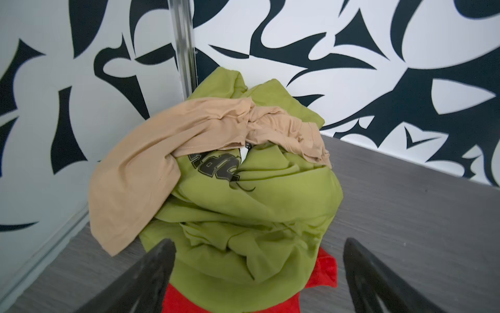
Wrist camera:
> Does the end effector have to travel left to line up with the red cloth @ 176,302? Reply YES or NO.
YES.
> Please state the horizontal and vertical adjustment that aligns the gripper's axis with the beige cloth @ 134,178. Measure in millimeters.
Left by 149 mm; down by 40 mm.
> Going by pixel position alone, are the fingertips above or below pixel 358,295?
Above.
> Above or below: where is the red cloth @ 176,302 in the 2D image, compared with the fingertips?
Below.
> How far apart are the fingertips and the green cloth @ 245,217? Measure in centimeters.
10.0 cm.
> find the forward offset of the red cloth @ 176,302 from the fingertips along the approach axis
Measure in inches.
1.5 in.
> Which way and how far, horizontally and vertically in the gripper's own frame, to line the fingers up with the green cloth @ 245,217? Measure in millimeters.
Left by 8 mm; down by 60 mm.
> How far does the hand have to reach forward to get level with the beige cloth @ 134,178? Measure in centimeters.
12.2 cm.
